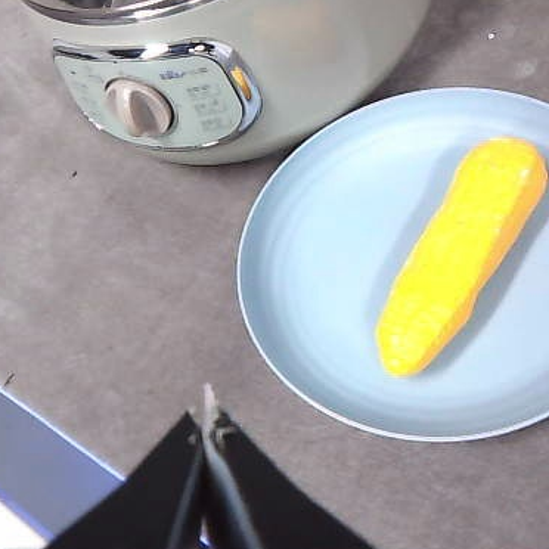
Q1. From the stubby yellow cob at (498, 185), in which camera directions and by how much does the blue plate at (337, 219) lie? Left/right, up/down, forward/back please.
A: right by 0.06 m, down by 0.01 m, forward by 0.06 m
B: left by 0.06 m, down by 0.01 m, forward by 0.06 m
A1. B: left by 0.06 m, down by 0.01 m, forward by 0.06 m

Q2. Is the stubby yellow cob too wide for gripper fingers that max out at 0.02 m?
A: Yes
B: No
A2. A: Yes

